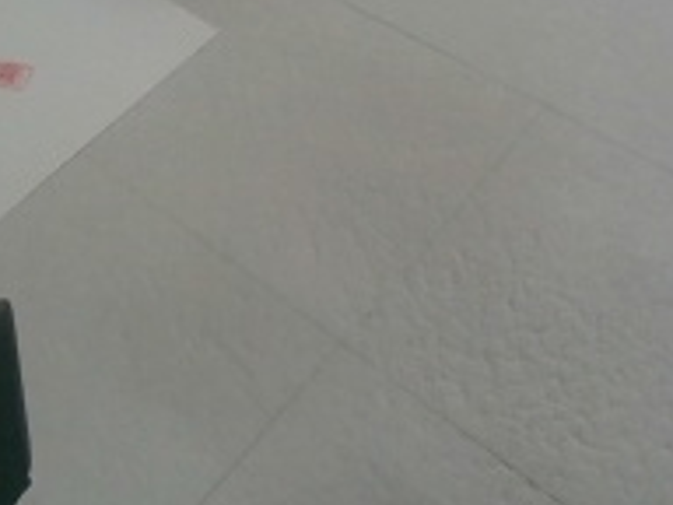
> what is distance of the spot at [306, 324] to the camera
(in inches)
7.4
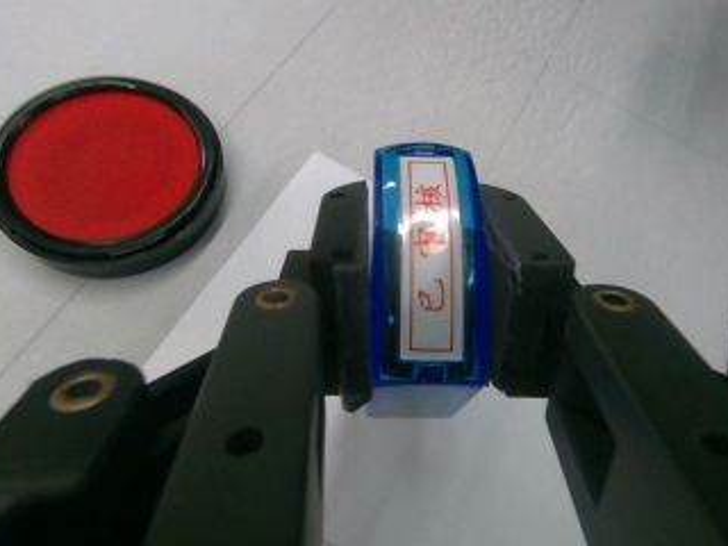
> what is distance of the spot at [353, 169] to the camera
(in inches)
7.1
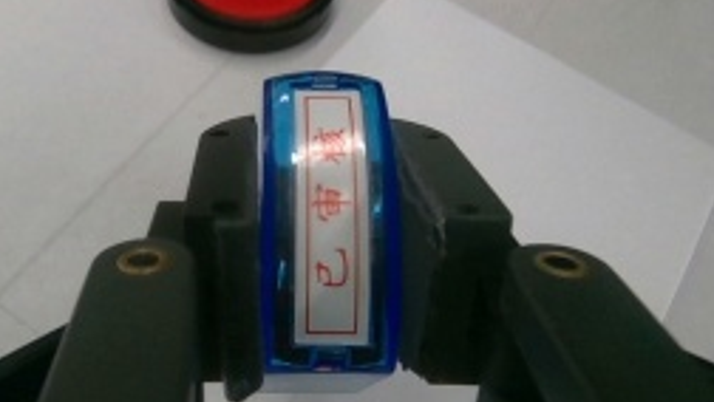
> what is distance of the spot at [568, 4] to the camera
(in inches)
11.3
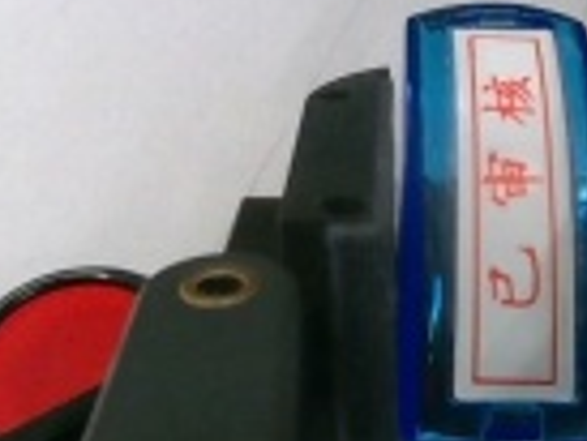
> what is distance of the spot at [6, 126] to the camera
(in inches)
13.8
